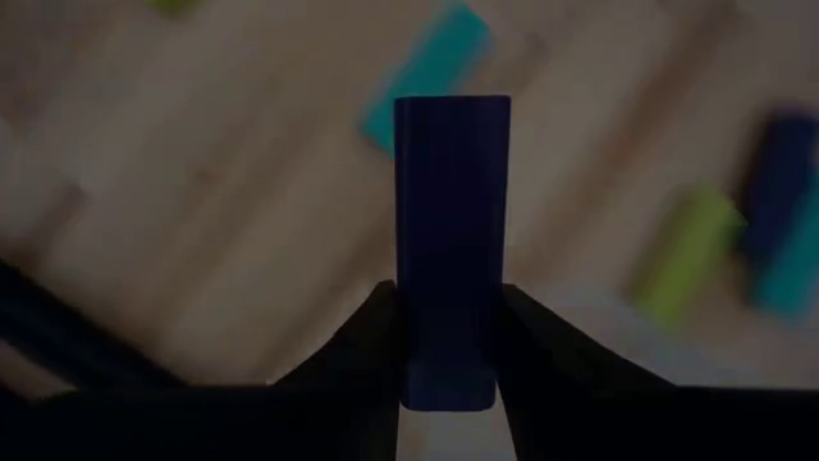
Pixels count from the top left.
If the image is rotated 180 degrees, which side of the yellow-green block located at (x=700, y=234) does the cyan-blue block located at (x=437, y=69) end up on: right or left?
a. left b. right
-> b.
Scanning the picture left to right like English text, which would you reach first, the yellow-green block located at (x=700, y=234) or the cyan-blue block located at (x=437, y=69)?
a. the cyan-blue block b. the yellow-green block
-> a.
